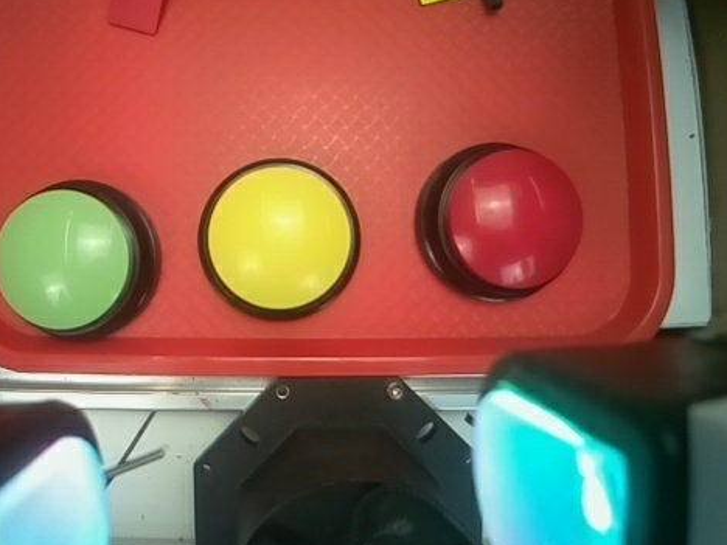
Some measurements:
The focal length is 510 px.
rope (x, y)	Can't see any rope
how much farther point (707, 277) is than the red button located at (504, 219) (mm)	61
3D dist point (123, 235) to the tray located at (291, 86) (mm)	123
